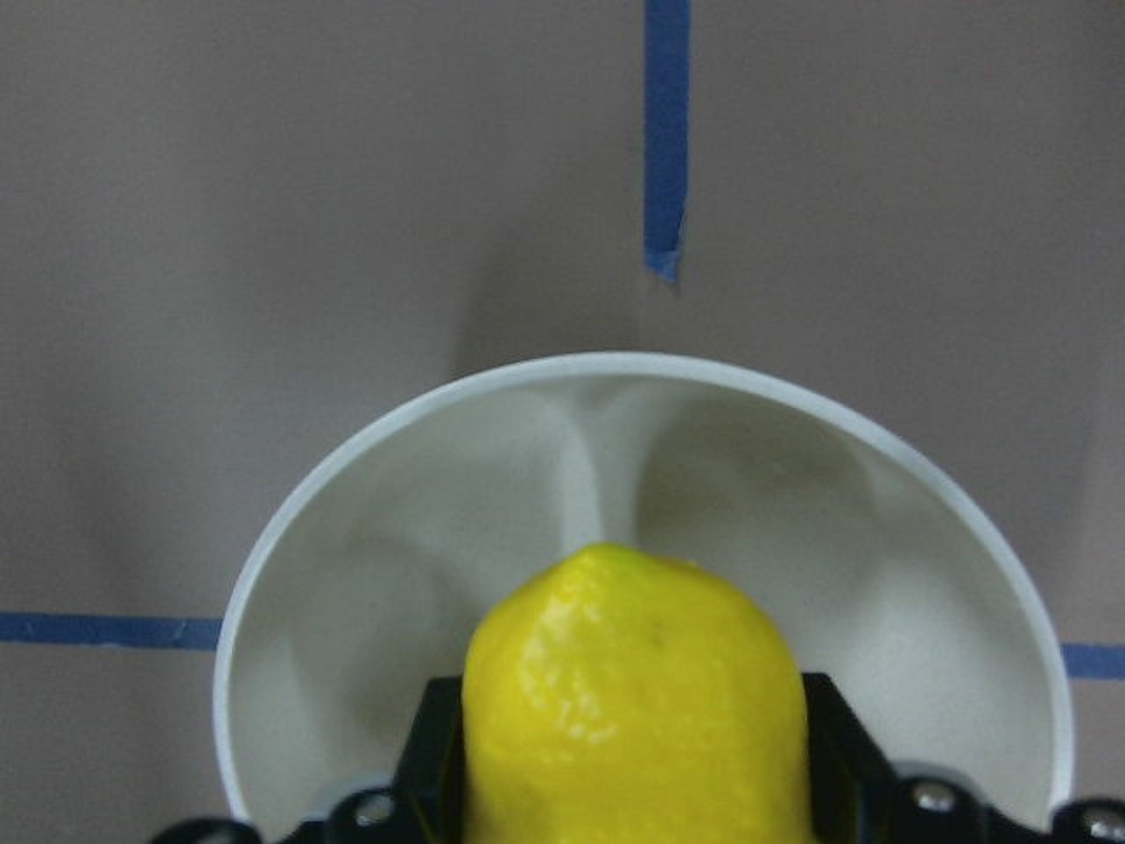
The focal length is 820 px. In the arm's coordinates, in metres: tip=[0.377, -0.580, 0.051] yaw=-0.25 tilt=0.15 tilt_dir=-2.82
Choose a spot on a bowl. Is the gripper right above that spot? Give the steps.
Bowl: pixel (725, 466)
Going straight down, the gripper lands at: (626, 716)
Offset right in the picture ≈ 0.022 m
Offset up in the picture ≈ 0.038 m
Picture right, in the arm's axes = (cos(yaw), sin(yaw)) = (cos(-0.25), sin(-0.25)) = (0.969, -0.247)
Picture up, in the arm's axes = (-sin(yaw), cos(yaw)) = (0.247, 0.969)
Move = offset right × picture right + offset up × picture up = 0.022 × (0.969, -0.247) + 0.038 × (0.247, 0.969) = (0.031, 0.031) m
Target = tip + move = (0.377, -0.580) + (0.031, 0.031) = (0.408, -0.549) m
Length of the move = √(0.031² + 0.031²) = 0.044 m
Lined up (within 0.02 m)? 0.044 ≥ 0.02, so no
